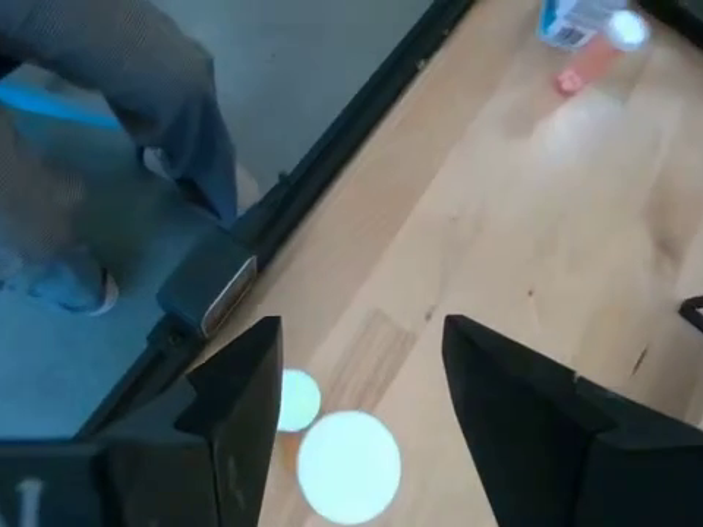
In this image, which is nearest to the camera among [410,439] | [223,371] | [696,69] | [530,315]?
[223,371]

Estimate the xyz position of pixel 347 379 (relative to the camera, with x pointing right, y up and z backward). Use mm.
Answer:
(-3, -68, -279)

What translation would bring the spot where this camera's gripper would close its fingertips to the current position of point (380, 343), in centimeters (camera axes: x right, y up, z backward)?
(1.4, -3.0, -18.0)

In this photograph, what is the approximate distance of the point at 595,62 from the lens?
0.350 meters

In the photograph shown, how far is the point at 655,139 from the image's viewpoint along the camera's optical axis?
15.42 inches

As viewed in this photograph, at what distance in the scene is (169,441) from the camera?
5.3cm

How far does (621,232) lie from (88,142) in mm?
1068

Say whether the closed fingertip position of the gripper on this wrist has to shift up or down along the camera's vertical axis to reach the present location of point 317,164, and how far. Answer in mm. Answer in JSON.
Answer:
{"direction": "up", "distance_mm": 83}

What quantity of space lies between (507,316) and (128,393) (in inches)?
9.20

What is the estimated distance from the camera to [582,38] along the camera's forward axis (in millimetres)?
375

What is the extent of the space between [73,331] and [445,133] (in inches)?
36.31

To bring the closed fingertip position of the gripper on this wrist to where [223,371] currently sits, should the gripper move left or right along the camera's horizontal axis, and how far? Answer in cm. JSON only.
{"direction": "left", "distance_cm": 2.4}

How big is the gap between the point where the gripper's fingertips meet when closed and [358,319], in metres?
0.181

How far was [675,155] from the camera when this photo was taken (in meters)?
0.393

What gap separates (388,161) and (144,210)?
84.6 centimetres

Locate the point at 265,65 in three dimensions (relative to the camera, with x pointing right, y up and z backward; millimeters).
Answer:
(-219, 503, -1185)

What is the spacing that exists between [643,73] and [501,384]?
43.2 centimetres

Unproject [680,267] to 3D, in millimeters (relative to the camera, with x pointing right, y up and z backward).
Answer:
(241, -3, -363)

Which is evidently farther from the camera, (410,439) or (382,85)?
(382,85)

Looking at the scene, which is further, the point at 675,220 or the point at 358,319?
the point at 675,220

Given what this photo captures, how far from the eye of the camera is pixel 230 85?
3.762 ft

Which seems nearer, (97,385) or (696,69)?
(696,69)

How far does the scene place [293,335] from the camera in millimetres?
278

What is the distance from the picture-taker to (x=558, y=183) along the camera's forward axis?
356 mm

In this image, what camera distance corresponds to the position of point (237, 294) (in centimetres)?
24.7

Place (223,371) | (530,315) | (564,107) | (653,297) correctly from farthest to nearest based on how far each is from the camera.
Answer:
1. (564,107)
2. (653,297)
3. (530,315)
4. (223,371)
